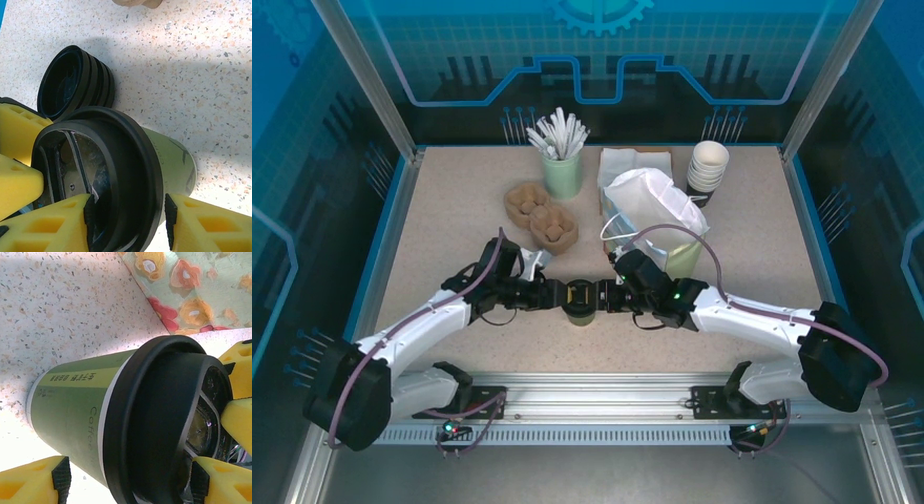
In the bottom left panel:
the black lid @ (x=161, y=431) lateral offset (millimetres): right by 12
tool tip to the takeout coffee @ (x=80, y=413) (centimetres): 3.3
